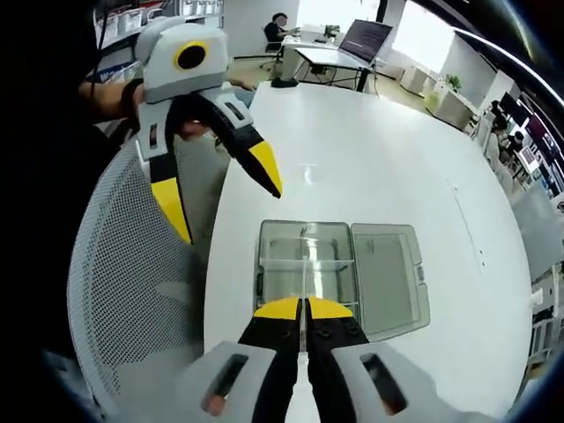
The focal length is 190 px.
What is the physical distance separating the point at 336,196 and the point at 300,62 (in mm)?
2246

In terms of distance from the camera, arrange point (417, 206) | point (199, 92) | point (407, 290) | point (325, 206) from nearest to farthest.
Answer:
point (199, 92)
point (407, 290)
point (325, 206)
point (417, 206)

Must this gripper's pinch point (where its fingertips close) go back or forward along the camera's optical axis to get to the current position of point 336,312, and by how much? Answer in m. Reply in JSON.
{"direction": "back", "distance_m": 0.038}

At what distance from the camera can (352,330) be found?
6.9 cm

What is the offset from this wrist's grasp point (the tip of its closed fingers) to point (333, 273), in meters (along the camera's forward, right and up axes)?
(0.129, 0.043, -0.029)

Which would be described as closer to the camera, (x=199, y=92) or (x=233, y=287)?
(x=199, y=92)

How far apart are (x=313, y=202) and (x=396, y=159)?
27.3cm

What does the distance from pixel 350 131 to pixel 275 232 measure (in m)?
0.35

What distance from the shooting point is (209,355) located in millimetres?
46

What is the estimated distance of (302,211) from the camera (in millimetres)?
306

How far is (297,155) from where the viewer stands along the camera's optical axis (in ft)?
1.22

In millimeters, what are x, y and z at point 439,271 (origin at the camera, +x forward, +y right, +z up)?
(269, 276, -109)

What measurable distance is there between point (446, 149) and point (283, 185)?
2.174ft

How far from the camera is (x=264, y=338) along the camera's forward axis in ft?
0.20

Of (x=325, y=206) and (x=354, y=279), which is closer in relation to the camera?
(x=354, y=279)

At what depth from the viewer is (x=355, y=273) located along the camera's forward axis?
21.8cm

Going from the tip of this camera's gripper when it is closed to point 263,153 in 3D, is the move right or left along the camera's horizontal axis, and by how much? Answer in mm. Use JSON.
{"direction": "left", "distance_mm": 39}

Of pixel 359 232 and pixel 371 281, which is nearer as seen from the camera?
pixel 371 281

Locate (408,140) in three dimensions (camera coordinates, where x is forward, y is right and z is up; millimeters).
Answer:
(477, 355, 236)

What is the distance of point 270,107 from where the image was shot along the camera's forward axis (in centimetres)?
47.2

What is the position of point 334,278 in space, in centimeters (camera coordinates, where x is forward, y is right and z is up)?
(25.4, 5.5, -9.0)

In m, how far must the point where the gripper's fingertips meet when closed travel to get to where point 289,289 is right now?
0.12

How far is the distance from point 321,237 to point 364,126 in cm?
38.5

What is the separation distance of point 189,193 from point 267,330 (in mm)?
268

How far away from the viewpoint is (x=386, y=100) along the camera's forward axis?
63.2cm

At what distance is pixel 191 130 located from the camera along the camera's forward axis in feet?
0.53

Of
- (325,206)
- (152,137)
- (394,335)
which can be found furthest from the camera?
(325,206)
